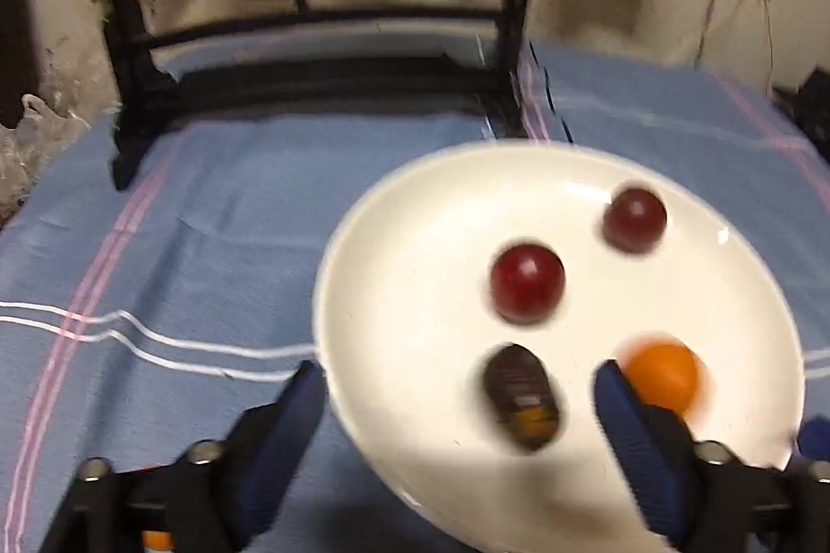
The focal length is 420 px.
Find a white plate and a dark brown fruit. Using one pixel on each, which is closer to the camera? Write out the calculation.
White plate: pixel (394, 247), depth ~ 22.7 cm
Dark brown fruit: pixel (522, 399), depth ~ 15.5 cm
Compare the depths: 15.5 < 22.7
Closer to the camera: dark brown fruit
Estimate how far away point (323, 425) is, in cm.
16.9
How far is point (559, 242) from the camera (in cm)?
25.5
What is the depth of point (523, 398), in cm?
15.4
